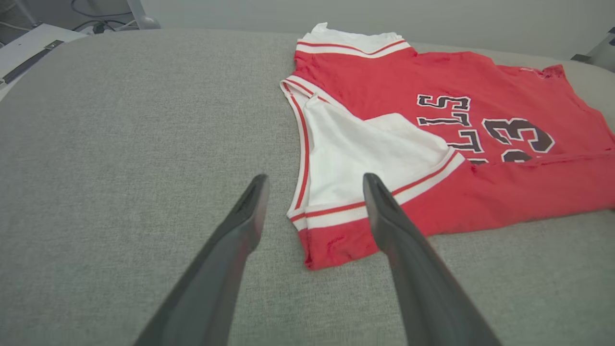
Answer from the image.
point <483, 25> vs point <73, 197>, which is further away
Point <483, 25>
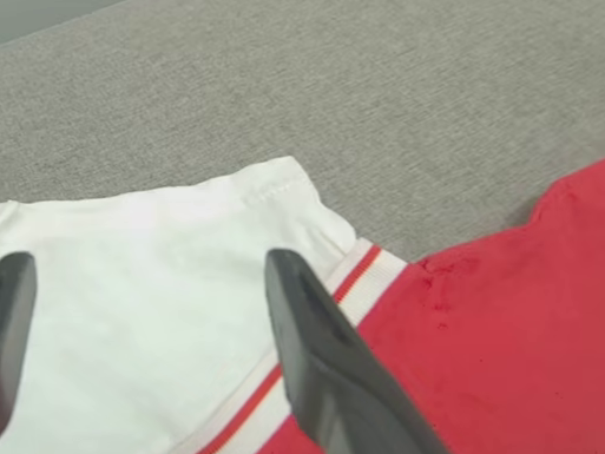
point <504, 315> vs point <90, 250>, which is further away
Point <504, 315>
